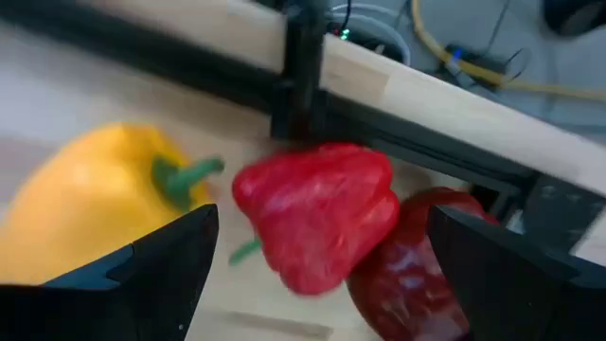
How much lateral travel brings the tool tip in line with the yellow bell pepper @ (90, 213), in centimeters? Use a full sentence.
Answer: The lateral shift required before the jaws line up with the yellow bell pepper @ (90, 213) is 9.5 cm to the left.
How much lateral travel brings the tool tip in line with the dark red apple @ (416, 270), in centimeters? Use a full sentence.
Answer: The lateral shift required before the jaws line up with the dark red apple @ (416, 270) is 5.0 cm to the right.
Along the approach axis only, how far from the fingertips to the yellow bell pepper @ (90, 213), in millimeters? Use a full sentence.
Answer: Along the tool axis, the yellow bell pepper @ (90, 213) sits beyond the tool tip by 13 mm.
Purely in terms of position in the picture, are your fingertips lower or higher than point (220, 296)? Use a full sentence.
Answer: The fingertips are higher in the picture.
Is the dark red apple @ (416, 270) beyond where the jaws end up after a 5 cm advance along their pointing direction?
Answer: no
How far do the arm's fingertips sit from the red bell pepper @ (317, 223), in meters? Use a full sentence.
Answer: The Euclidean distance from the gripper fingertips to the red bell pepper @ (317, 223) is 0.028 m.
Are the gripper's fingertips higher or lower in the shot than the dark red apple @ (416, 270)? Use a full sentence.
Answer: In the shot, the gripper's fingertips appear higher than the dark red apple @ (416, 270).
